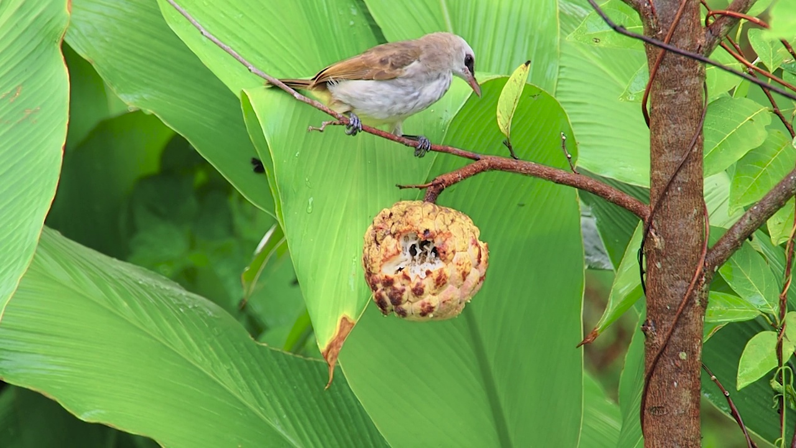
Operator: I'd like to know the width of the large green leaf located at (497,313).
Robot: That'd be about 15.4 cm.
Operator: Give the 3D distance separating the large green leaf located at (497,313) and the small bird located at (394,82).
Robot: About 19.8 cm.
